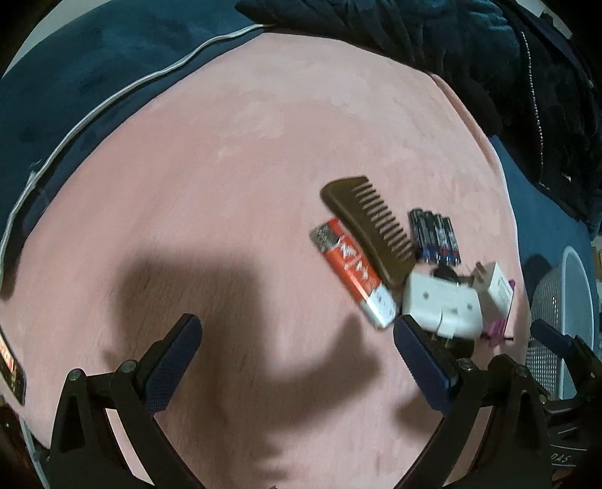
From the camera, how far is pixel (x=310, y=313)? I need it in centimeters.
That's 13.2 cm.
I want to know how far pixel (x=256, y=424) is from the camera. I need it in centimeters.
Depth: 10.5 cm.
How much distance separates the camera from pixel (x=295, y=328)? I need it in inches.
5.0 in.
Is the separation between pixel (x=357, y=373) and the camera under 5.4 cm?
Nope
